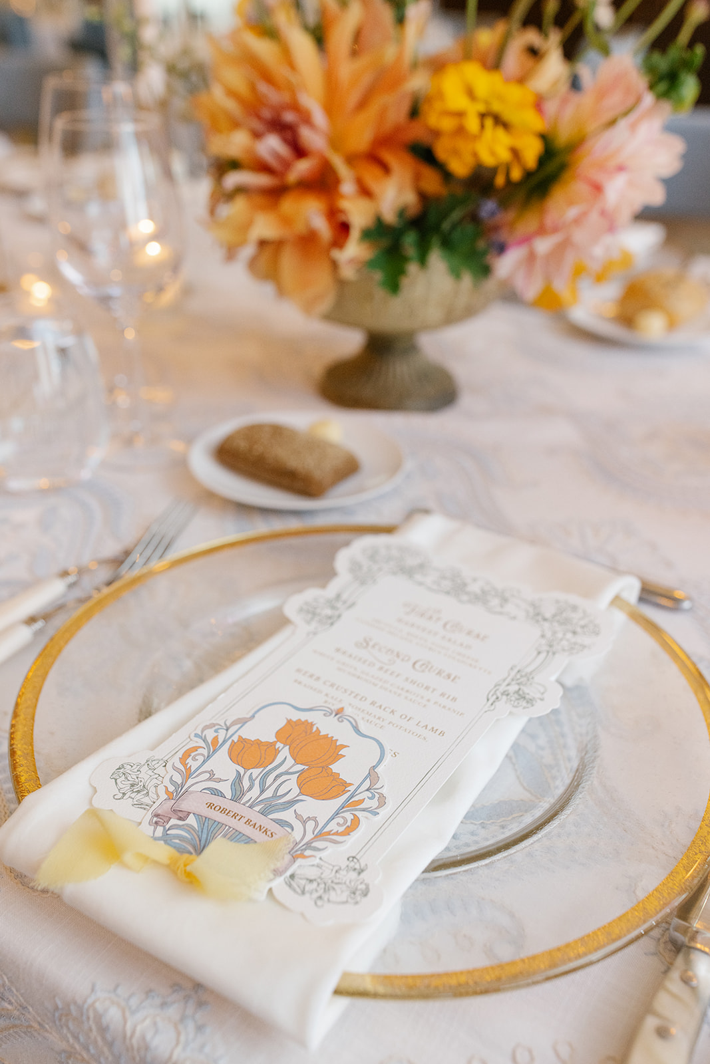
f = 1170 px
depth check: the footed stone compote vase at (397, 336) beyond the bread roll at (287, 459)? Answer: yes
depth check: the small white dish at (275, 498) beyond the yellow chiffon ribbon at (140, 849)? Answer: yes
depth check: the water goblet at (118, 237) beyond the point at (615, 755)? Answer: yes
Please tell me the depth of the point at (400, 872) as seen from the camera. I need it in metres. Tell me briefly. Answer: From the viewpoint of this photo, the point at (400, 872) is 0.461 metres away.
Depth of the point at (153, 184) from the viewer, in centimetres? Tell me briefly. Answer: The camera sees the point at (153, 184) at a depth of 73.8 centimetres.
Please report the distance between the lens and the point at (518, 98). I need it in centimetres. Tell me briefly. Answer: In this image, the depth of the point at (518, 98) is roughly 68.4 centimetres.
